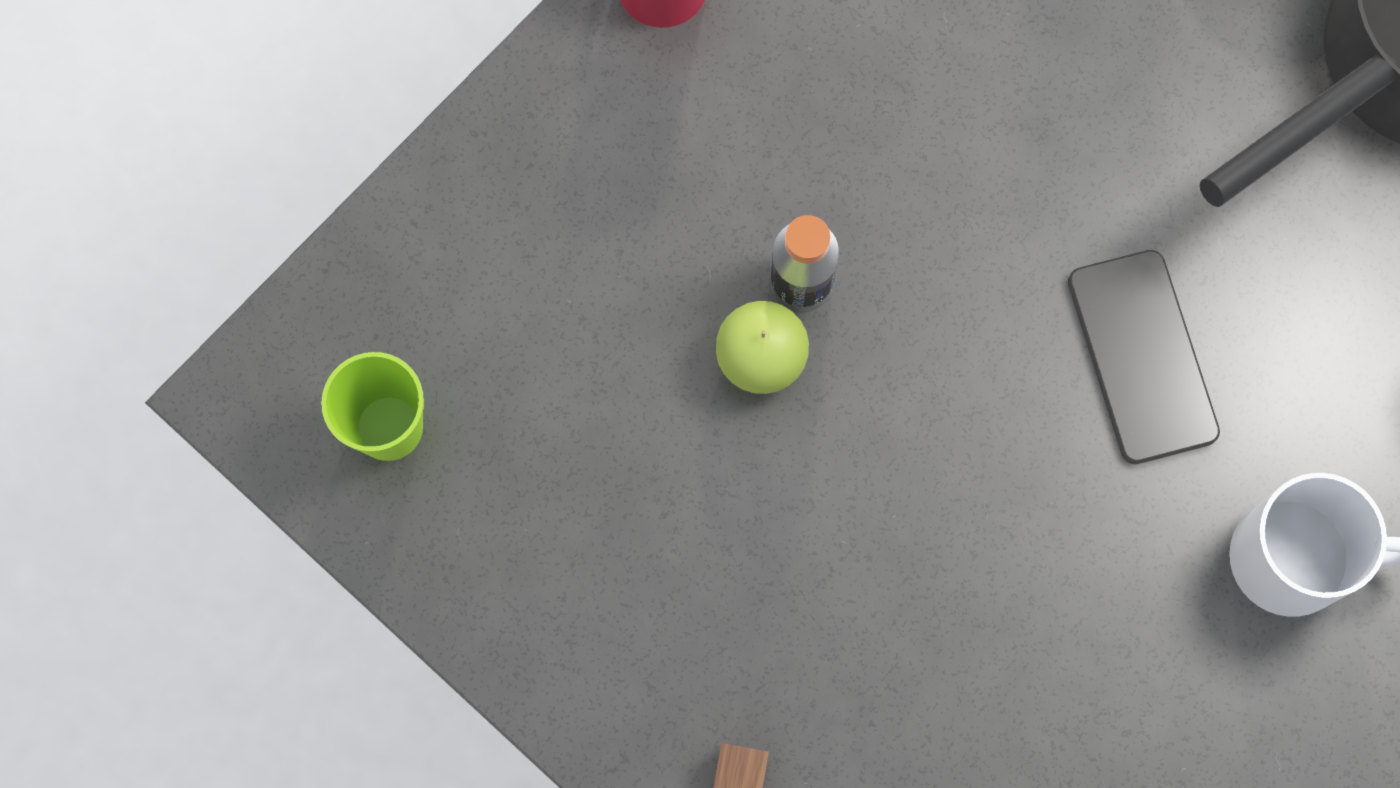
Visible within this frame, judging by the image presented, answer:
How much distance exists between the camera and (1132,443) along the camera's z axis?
1.551 meters

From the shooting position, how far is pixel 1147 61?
162.8 centimetres

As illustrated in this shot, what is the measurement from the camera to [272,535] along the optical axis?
233.9 centimetres

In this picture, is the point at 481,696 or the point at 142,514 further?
the point at 142,514

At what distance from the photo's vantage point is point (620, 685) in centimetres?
152.1

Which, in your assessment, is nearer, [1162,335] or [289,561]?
[1162,335]

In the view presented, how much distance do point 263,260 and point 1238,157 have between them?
124.6 cm

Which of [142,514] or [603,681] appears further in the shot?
[142,514]

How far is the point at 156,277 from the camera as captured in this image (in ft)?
7.899

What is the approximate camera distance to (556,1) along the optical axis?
1.641 m

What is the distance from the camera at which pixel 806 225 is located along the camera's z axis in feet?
4.879

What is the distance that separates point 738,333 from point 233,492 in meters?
0.989

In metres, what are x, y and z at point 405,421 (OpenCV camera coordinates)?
(-0.207, 0.019, 1.562)

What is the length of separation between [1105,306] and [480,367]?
1.461 ft

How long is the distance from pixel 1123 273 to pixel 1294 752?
0.352 m

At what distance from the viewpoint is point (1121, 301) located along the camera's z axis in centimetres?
157.6

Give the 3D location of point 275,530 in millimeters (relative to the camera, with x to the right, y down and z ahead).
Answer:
(-447, 144, 2341)

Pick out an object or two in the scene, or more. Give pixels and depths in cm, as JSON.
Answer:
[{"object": "phone", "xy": [1143, 357], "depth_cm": 156.6}]
